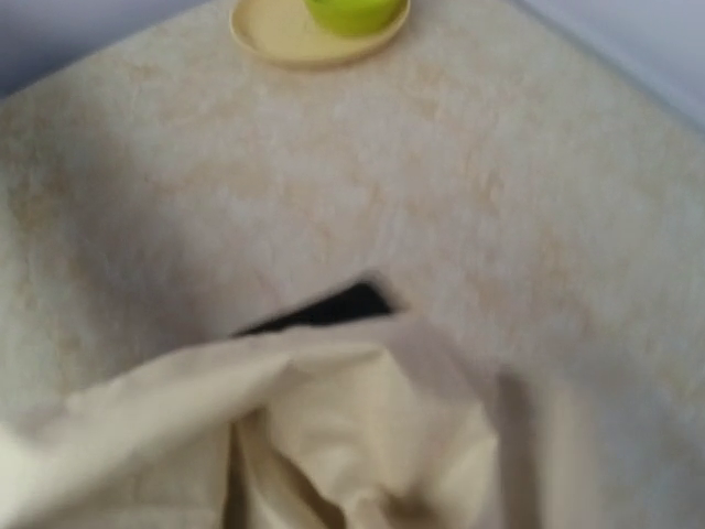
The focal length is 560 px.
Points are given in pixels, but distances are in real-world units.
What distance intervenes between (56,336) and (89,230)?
0.341ft

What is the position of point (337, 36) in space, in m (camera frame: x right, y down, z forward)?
(-0.010, -0.244, 0.577)

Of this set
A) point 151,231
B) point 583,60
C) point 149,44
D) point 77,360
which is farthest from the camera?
point 149,44

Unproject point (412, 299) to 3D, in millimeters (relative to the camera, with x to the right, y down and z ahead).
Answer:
(47, 24, 400)

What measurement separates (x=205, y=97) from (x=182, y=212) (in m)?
0.152

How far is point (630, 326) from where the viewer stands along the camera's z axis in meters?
0.369

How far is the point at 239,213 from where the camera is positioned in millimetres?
461

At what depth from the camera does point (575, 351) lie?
1.194 feet

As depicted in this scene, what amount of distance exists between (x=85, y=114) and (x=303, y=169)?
271 mm

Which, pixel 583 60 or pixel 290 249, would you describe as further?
pixel 583 60

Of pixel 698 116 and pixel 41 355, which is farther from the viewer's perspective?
pixel 698 116

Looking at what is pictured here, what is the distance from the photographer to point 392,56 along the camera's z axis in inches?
22.08

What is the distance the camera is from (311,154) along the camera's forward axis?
1.611 ft

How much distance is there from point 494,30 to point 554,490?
0.471 m

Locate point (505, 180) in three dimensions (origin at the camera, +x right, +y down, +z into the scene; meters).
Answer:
(0.131, -0.070, 0.453)

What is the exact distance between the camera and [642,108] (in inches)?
19.24

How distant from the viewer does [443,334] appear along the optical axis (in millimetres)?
382

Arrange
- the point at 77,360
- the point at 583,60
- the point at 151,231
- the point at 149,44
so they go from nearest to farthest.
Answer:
the point at 77,360 < the point at 151,231 < the point at 583,60 < the point at 149,44

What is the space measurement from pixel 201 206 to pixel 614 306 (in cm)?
33.8

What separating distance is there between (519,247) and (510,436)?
0.147m

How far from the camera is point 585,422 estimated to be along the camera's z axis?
0.336 meters

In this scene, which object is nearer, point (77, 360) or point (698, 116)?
point (77, 360)

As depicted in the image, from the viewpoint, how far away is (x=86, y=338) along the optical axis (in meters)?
0.407
